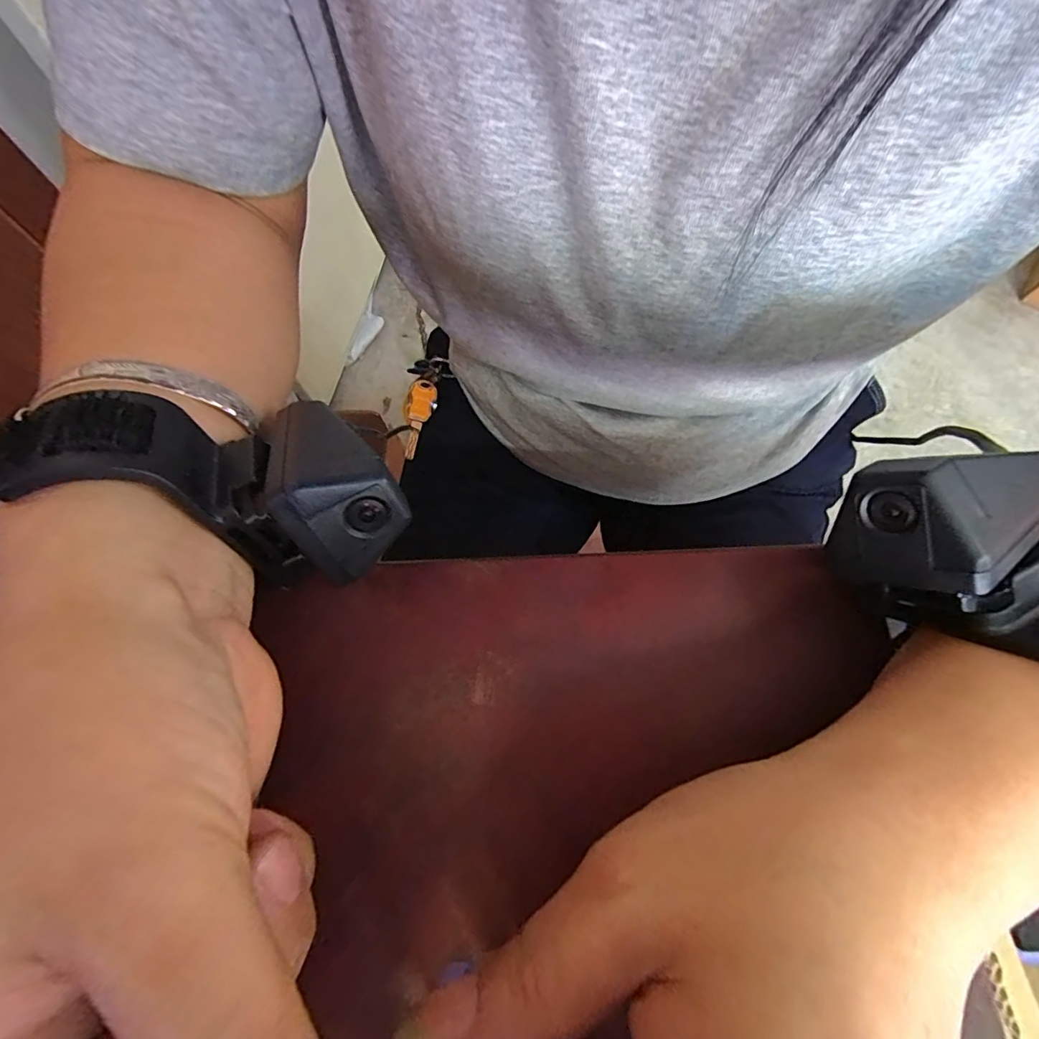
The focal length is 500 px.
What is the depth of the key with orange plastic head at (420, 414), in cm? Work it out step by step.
Endpoints: (429, 380), (406, 459)
True size: about 7.5 cm
Size in the image = sqrt((429 - 406)^2 + (459 - 380)^2) = 82 px
Depth = focal length * true size / size in the image = 500 * 7.5 / 82 = 45.7 cm
